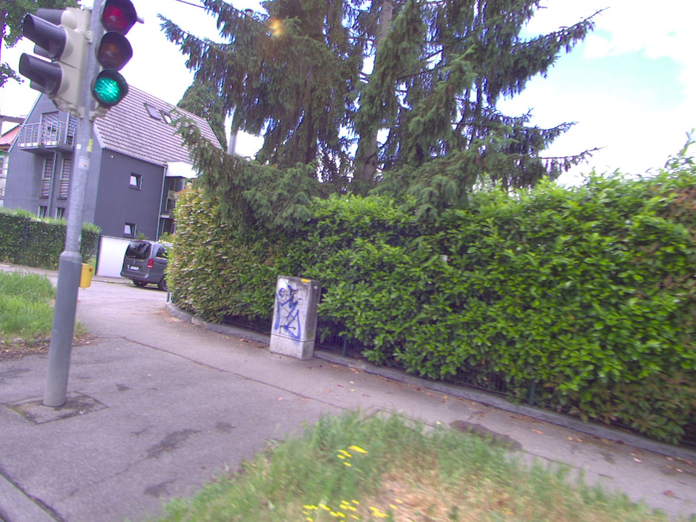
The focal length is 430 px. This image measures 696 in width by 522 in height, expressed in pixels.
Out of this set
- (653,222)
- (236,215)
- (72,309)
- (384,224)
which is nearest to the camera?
(72,309)

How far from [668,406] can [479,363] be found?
1.83 m

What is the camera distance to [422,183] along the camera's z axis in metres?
5.96

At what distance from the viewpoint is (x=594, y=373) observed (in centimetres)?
456

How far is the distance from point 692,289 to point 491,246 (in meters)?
1.94

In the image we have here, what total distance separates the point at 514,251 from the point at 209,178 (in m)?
4.27

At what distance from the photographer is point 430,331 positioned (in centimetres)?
551

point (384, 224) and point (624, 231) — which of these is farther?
point (384, 224)

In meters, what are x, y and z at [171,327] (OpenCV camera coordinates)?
(-3.04, 1.11, 7.24)

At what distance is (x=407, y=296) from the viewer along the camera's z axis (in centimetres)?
563

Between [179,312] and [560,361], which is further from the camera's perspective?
[179,312]

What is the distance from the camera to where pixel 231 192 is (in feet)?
21.4

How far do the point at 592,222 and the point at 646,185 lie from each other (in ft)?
2.18

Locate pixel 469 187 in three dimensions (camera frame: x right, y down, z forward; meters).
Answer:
(1.53, -0.89, 5.53)

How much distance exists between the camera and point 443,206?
18.9 ft

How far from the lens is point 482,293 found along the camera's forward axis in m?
5.17

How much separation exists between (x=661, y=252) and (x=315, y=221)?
4288mm

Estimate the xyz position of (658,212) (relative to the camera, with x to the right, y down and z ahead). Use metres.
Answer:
(3.20, -0.48, 4.58)

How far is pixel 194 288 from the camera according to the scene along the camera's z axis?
306 inches

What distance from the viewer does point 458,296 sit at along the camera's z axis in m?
5.39

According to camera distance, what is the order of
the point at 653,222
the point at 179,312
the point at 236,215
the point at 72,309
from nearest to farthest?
the point at 72,309, the point at 653,222, the point at 236,215, the point at 179,312

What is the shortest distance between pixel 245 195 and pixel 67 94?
3.15m

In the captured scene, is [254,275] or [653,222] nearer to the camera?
[653,222]
